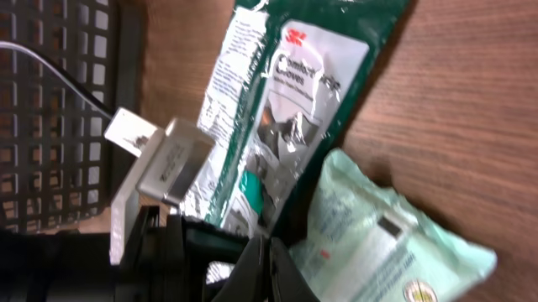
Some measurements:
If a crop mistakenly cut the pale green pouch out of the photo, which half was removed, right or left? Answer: right
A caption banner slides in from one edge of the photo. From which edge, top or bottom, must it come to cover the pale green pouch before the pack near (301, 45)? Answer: bottom
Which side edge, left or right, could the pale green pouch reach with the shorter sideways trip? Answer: right
